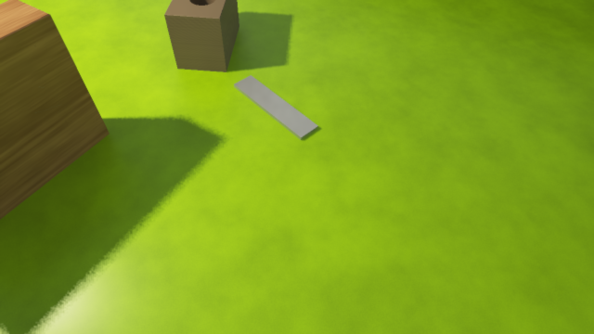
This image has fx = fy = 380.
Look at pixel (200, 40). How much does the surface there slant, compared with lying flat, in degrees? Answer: 90
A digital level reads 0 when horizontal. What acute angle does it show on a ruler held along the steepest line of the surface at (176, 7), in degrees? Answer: 0
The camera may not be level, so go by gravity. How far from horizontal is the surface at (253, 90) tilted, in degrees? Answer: 0
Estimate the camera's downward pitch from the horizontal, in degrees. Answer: 51
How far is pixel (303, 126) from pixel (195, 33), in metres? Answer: 0.156
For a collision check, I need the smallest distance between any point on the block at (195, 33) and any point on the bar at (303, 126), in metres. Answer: 0.027
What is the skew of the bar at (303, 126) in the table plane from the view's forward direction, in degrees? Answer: 47
